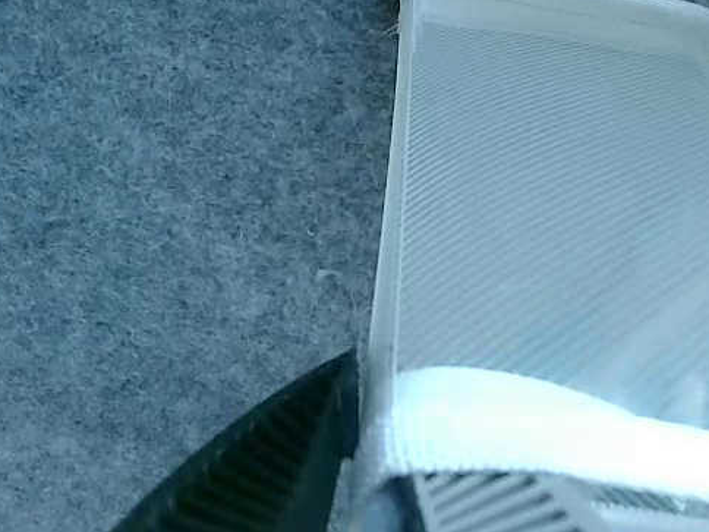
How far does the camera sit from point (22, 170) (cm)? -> 26.5cm.
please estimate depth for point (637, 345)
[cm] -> 21.1cm.
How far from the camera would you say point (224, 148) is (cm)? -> 26.2cm.
